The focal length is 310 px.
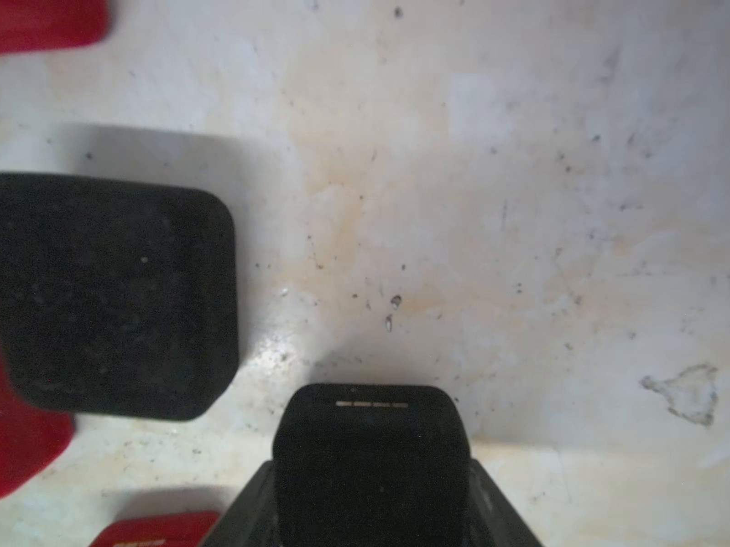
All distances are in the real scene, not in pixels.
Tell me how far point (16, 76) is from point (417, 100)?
101mm

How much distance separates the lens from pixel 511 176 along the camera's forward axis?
83mm

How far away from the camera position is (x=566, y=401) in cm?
9.7

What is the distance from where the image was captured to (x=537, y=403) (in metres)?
0.098

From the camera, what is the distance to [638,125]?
7.8cm

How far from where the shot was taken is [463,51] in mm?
77

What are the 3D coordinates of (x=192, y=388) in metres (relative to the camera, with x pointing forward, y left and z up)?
(0.076, 0.043, -0.027)

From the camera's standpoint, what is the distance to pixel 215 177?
86 millimetres

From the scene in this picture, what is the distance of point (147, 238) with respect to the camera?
0.224 feet

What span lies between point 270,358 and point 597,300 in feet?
0.333

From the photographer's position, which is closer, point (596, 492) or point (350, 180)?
point (350, 180)

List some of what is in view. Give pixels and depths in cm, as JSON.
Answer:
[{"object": "gripped black box", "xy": [370, 455], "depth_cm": 7.6}, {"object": "loose black box", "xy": [102, 299], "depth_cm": 7.3}]

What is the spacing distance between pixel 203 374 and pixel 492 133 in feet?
0.307

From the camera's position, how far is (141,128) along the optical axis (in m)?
0.084

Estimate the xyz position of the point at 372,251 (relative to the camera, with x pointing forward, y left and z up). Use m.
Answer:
(0.089, -0.002, 0.006)

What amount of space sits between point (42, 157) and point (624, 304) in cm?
16.9

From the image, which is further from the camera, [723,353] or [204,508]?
[204,508]
